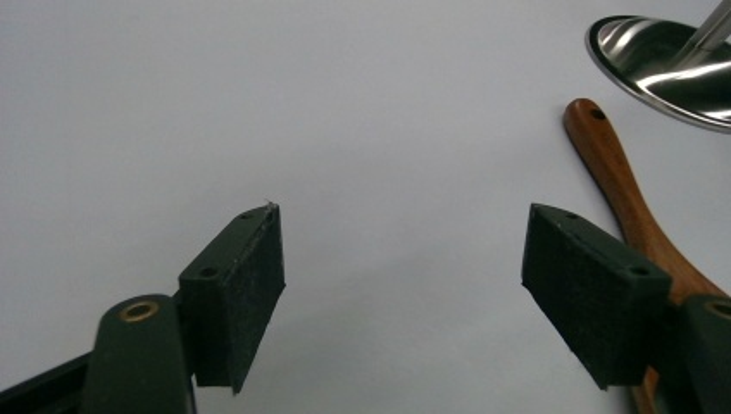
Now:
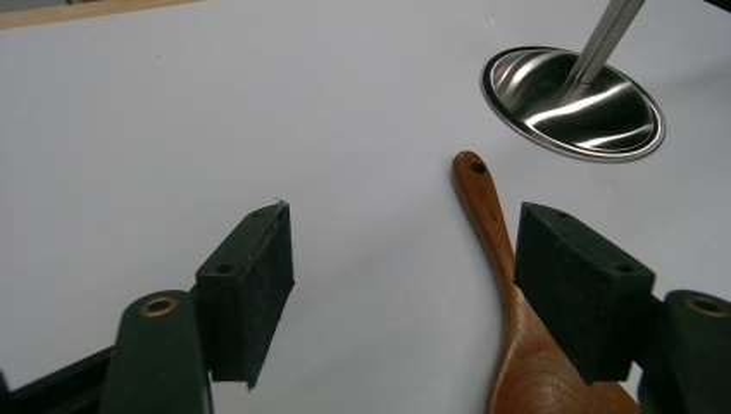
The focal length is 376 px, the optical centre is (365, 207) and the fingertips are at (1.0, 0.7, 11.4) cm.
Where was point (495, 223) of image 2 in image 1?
[622, 166]
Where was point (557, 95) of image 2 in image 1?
[675, 59]
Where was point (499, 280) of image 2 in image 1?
[627, 221]
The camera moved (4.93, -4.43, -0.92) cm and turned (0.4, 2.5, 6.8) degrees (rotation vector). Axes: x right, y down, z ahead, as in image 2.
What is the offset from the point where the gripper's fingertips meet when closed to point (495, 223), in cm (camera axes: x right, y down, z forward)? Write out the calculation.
Same point in image 1: (622, 166)
Lens distortion: small
With the camera's turn undone = (622, 166) rotated by (-0.4, -2.5, -6.8) degrees = (592, 141)
Parallax in x = 592 - 495 = 97 px
Pixels from centre = 592 - 365 = 227 px
Depth = (focal length · move right - pixels from centre · move ahead) / parallax = (376 · 4.93 - 227 · (-0.92)) / 97 = (1853.68 - (-208.84)) / 97 = 2062.52 / 97 = 21.3 cm
Right of the camera = (x - centre x) · depth / focal length = (495 - 365) · 21.3 / 376 = 7.4 cm
Down from the camera = (y - centre y) · depth / focal length = (223 - 207) · 21.3 / 376 = 0.9 cm
Offset = (right, down, depth) - fingertips = (7.4, 0.9, 21.3) - (1.0, 0.7, 11.4) = (6.4, 0.2, 9.9) cm
Would the fingertips close on that exact spot? no
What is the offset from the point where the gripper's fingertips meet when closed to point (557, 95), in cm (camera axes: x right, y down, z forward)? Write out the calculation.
Same point in image 1: (675, 59)
Lens distortion: small
With the camera's turn undone = (675, 59) rotated by (-0.4, -2.5, -6.8) degrees = (629, 33)
Parallax in x = 629 - 557 = 72 px
Pixels from centre = 629 - 365 = 264 px
Depth = (focal length · move right - pixels from centre · move ahead) / parallax = (376 · 4.93 - 264 · (-0.92)) / 72 = (1853.68 - (-242.88)) / 72 = 2096.56 / 72 = 29.1 cm
Right of the camera ≈ 15.1 cm
Down from the camera ≈ -8.7 cm
Offset = (right, down, depth) - fingertips = (15.1, -8.7, 29.1) - (1.0, 0.7, 11.4) = (14.1, -9.4, 17.7) cm
Would the fingertips close on that exact spot? no
